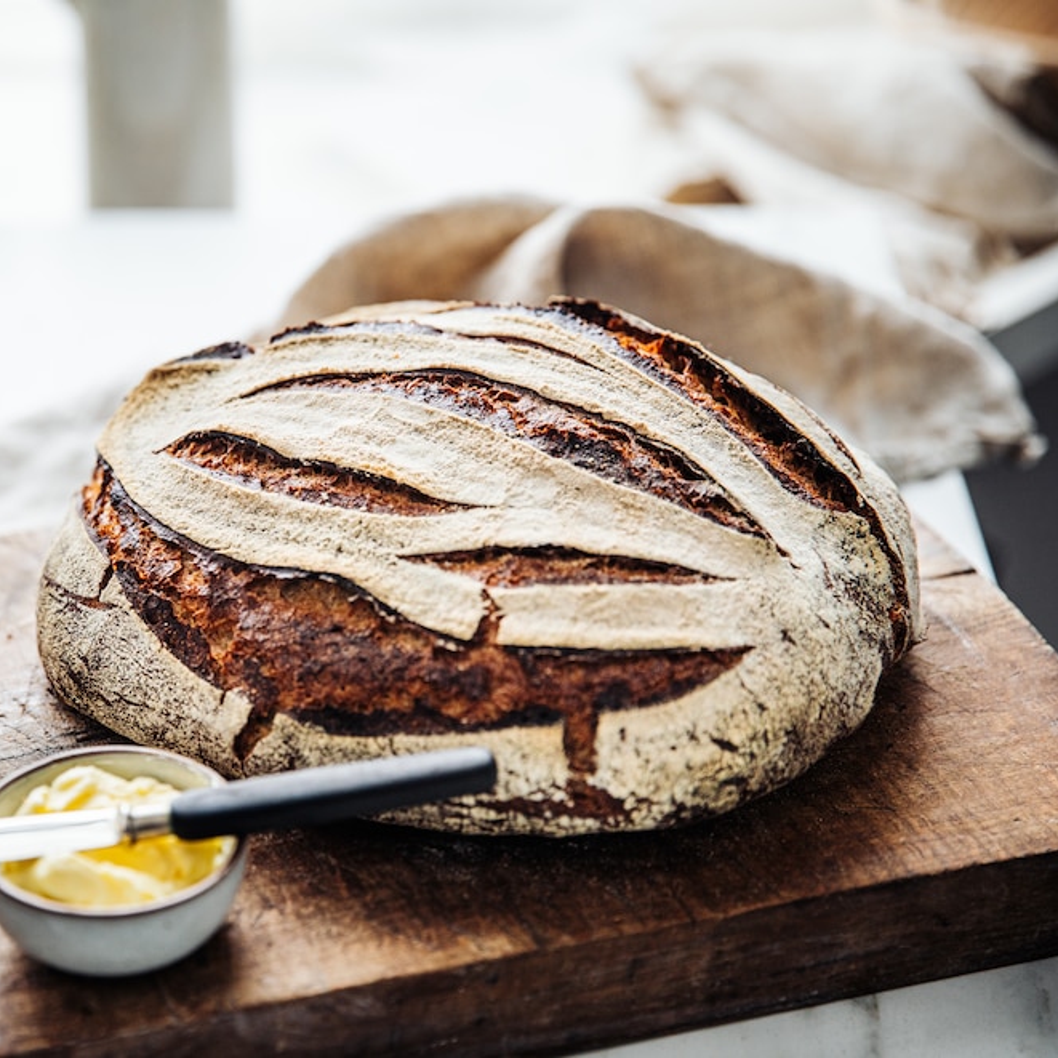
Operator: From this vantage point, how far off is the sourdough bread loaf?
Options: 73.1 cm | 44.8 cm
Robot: 73.1 cm
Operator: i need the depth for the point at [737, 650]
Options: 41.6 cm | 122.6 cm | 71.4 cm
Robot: 71.4 cm
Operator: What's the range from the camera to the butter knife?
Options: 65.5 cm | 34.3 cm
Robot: 65.5 cm
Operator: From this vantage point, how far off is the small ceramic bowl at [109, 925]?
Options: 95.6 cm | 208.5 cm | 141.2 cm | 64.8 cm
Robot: 64.8 cm
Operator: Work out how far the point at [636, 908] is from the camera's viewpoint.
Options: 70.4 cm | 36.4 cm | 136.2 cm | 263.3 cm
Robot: 70.4 cm
